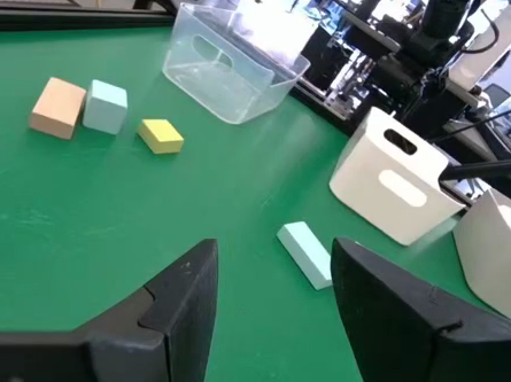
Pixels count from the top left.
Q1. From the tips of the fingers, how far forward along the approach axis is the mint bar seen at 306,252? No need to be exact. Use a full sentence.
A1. The along-axis distance from the fingertips to the mint bar seen at 306,252 works out to 19 cm.

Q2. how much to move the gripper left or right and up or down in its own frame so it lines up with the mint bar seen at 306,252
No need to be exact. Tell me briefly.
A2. Move the gripper 5 cm right and 10 cm down.

